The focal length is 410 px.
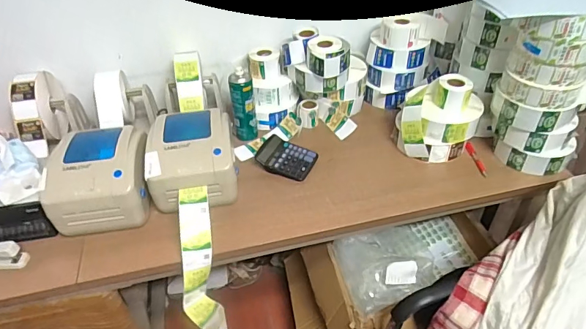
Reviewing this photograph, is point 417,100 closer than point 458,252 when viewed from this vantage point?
Yes

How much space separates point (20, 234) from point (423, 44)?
120.4 cm

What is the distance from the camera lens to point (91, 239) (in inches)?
38.00

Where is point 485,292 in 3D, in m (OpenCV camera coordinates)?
(0.440, 0.294, 0.949)

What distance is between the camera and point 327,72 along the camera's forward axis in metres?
1.14

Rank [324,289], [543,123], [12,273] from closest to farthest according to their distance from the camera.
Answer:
1. [12,273]
2. [543,123]
3. [324,289]

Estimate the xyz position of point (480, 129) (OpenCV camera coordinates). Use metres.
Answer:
(0.516, -0.096, 1.144)

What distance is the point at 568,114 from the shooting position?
100.1 centimetres

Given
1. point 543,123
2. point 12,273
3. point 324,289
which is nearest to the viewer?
point 12,273

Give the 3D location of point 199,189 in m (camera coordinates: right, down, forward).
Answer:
(-0.213, 0.058, 0.947)

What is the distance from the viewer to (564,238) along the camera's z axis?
89.6 cm

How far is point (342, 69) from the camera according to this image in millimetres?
1155

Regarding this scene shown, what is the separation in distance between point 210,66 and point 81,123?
0.43m

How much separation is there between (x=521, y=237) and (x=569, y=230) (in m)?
0.12

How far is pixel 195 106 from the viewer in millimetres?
1152

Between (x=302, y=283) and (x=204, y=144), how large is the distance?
0.80m

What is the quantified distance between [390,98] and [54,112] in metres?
1.01

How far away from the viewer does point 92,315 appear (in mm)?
985

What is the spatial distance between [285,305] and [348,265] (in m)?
0.51

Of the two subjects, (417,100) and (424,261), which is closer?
(417,100)

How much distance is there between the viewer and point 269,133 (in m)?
1.24

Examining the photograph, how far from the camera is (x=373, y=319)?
1.10 m

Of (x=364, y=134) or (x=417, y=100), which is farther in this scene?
(x=364, y=134)
